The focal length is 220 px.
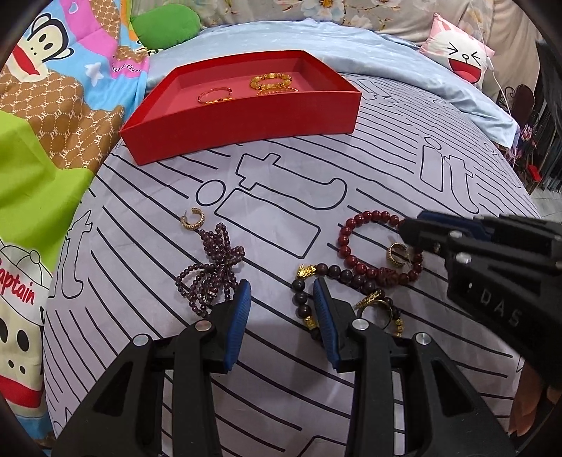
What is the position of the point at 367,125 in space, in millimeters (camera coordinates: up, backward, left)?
(122, -221, -103)

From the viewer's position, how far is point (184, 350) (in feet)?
0.200

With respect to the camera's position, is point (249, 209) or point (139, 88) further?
point (139, 88)

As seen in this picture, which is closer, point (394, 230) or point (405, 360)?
point (405, 360)

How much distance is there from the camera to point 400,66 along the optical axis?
0.347 meters

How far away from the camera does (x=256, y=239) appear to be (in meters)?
0.145

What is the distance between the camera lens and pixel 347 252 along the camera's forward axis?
13.3 centimetres

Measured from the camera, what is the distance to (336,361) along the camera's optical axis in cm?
6.4

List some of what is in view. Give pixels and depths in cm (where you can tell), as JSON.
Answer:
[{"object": "green cushion", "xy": [165, 26]}, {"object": "red tray", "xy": [246, 116], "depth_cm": 17.5}, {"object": "cartoon-print blanket", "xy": [52, 123]}, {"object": "gold hoop earring", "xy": [193, 219]}, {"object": "gold ring", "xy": [396, 254]}, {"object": "face-print pillow", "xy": [460, 59]}]

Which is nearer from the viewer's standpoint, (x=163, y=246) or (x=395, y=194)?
(x=163, y=246)

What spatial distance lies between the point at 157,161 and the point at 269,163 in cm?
12.3

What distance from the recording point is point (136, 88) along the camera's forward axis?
282 mm

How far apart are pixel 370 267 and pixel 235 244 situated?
90mm

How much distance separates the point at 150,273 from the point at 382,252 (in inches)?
6.42

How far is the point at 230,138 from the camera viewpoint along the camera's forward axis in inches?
7.58

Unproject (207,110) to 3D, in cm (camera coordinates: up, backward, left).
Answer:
(10.3, -16.1, 6.4)

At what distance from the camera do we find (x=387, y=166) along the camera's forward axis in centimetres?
18.1

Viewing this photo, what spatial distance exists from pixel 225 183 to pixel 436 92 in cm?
53.1
